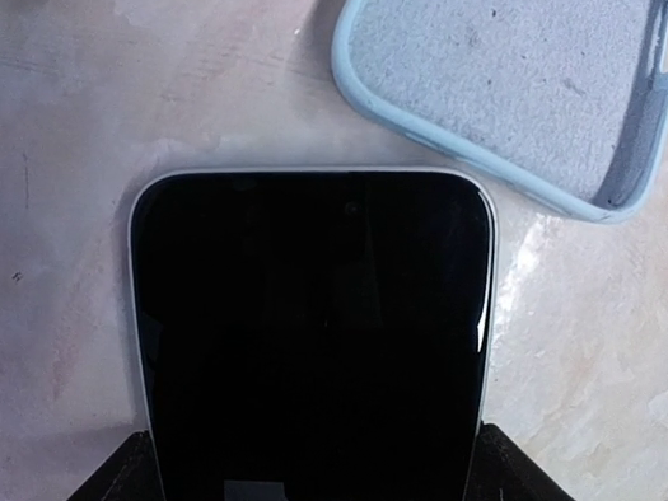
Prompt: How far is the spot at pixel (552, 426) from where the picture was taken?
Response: 10.2 centimeters.

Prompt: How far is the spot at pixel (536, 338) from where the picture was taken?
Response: 9.8 centimeters.

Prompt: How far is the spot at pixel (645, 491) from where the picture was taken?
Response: 10.9 centimeters.

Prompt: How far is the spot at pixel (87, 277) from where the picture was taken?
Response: 9.0 centimeters.

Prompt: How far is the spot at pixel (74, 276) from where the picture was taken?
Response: 9.0 centimeters.

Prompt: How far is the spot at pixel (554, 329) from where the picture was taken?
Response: 9.8 centimeters.

